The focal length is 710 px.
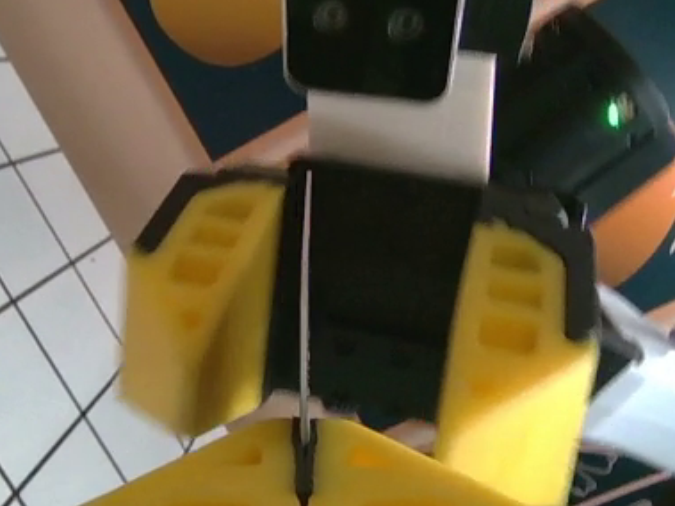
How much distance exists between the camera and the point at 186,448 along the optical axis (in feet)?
2.13

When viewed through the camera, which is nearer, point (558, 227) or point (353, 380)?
point (558, 227)

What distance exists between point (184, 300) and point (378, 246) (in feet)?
0.22

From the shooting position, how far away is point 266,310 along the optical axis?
0.568 ft

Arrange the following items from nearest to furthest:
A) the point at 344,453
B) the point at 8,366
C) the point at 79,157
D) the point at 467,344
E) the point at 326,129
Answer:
the point at 344,453, the point at 467,344, the point at 326,129, the point at 8,366, the point at 79,157

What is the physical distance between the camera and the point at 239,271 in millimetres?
142

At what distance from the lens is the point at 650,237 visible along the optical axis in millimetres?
711

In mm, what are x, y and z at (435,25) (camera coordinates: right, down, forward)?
(23, -54, 164)

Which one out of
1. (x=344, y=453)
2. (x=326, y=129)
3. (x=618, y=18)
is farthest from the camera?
(x=618, y=18)

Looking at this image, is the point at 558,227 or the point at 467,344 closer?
the point at 467,344

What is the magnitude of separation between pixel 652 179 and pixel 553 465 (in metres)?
0.17

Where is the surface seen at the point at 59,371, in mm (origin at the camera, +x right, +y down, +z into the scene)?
(-210, 89, 526)

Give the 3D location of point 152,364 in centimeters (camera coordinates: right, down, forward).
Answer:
(-3.4, 2.1, 13.0)

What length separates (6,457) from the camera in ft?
1.44

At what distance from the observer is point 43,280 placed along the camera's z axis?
555 mm

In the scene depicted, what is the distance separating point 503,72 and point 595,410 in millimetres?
169

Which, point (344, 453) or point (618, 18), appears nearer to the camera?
point (344, 453)

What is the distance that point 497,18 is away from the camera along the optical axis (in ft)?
0.54

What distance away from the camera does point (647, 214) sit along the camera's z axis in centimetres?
70.5

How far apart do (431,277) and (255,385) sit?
0.175ft

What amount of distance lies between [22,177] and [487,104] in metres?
0.52

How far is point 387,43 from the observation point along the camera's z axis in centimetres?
16.9
